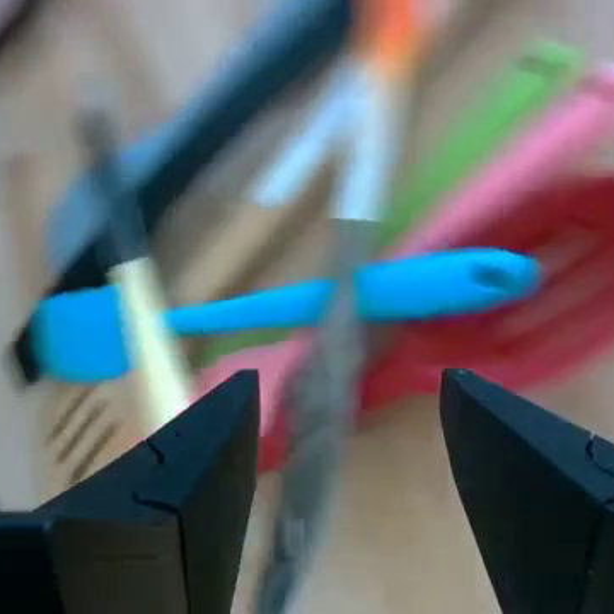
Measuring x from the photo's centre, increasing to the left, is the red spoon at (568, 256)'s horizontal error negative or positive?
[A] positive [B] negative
[B] negative
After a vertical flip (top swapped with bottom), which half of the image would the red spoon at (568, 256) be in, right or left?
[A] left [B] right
[B] right
